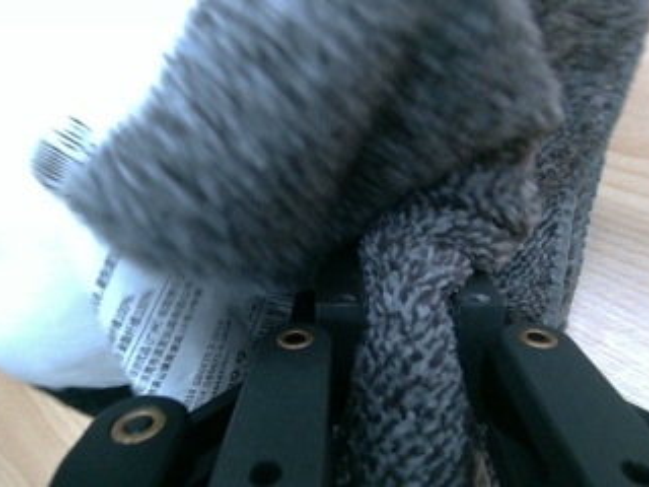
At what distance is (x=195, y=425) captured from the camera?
63mm

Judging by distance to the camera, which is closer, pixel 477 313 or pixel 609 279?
pixel 477 313

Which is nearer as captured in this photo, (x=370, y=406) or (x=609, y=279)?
(x=370, y=406)

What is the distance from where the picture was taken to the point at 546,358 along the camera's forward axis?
6.5 cm

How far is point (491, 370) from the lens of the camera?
7.1 centimetres

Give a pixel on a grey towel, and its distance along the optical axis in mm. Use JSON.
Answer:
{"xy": [410, 335], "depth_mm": 71}

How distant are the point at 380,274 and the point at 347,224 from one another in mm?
12

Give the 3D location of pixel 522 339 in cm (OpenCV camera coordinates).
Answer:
(3.2, 1.6, 7.0)

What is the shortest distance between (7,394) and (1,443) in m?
0.021

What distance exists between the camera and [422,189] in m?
0.080

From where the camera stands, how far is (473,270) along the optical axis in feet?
0.270

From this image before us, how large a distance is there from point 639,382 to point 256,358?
12.0cm

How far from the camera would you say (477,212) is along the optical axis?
0.264ft

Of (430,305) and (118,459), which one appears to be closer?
(118,459)

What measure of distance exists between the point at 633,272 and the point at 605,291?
1.1 centimetres

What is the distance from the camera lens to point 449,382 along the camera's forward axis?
0.069m

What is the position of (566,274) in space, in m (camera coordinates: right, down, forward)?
(0.063, 0.008, 0.110)

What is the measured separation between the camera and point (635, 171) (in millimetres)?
148
